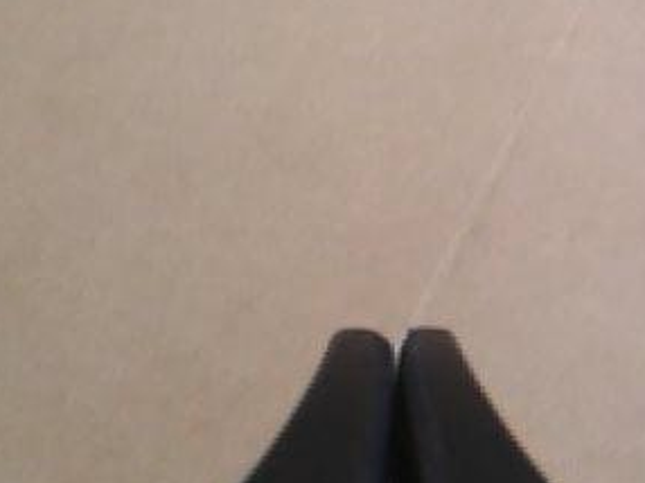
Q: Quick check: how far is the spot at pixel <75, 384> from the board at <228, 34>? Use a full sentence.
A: Measured point to point, the spot at pixel <75, 384> and the board at <228, 34> are 10 cm apart.
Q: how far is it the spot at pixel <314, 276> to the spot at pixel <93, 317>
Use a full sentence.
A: The Euclidean distance from the spot at pixel <314, 276> to the spot at pixel <93, 317> measures 6 cm.
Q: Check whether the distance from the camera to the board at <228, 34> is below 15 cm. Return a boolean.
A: False
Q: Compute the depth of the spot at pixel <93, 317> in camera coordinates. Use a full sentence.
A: Along the camera's viewing axis, the spot at pixel <93, 317> is 31 cm out.
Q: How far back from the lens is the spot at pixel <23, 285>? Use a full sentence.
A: From where the picture was taken, the spot at pixel <23, 285> is about 31 cm away.
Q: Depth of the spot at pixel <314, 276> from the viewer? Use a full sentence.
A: The spot at pixel <314, 276> lies at roughly 30 cm from the camera.
